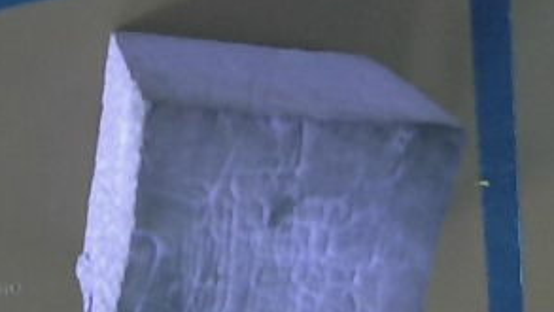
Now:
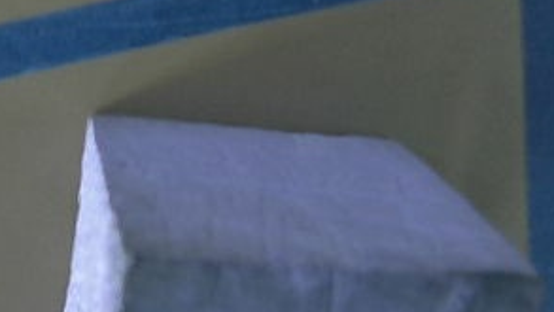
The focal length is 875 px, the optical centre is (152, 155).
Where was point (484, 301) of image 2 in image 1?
[421, 145]
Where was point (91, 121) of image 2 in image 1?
[113, 35]
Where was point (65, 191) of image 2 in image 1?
[91, 97]
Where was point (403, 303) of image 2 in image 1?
[357, 146]
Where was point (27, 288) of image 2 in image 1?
[59, 181]
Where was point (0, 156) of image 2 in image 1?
[38, 66]
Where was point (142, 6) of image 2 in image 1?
out of view
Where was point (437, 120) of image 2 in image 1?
[399, 39]
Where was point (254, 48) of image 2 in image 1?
out of view
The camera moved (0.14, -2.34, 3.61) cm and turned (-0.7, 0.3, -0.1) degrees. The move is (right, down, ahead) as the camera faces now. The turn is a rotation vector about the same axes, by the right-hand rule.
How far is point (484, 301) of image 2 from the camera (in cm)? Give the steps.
Same point in image 1: (421, 145)
Lens distortion: small
With the camera's turn undone = (421, 145) rotated by (0.7, -0.3, 0.1) degrees = (416, 135)
Disparity in y = 135 - 301 = -166 px
Pixels from centre = 135 - 155 = -20 px
Depth = (focal length * move down - pixels from centre * move ahead) / disparity = (875 * (-2.34) - (-20) * 3.61) / (-166) = (-2047.5 - (-72.2)) / (-166) = -1975.3 / (-166) = 11.9 cm
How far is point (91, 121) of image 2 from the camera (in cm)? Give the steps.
Same point in image 1: (113, 35)
Lens distortion: small
With the camera's turn undone = (113, 35) rotated by (0.7, -0.3, 0.1) degrees = (109, 24)
Disparity in y = 24 - 121 = -97 px
Pixels from centre = 24 - 155 = -131 px
Depth = (focal length * move down - pixels from centre * move ahead) / disparity = (875 * (-2.34) - (-131) * 3.61) / (-97) = (-2047.5 - (-472.91)) / (-97) = -1574.59 / (-97) = 16.2 cm
